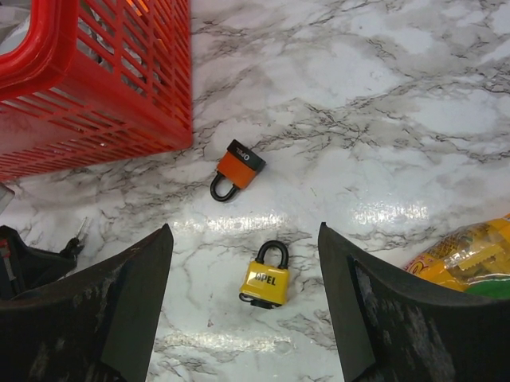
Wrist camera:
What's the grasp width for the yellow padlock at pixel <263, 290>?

Roughly 4.2 cm

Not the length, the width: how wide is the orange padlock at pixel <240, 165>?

Roughly 4.3 cm

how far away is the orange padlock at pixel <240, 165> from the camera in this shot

Roughly 35.9 cm

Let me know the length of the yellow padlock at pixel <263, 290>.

Roughly 6.9 cm

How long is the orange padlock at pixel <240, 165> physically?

Roughly 7.4 cm

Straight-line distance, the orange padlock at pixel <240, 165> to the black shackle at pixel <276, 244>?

Roughly 9.9 cm

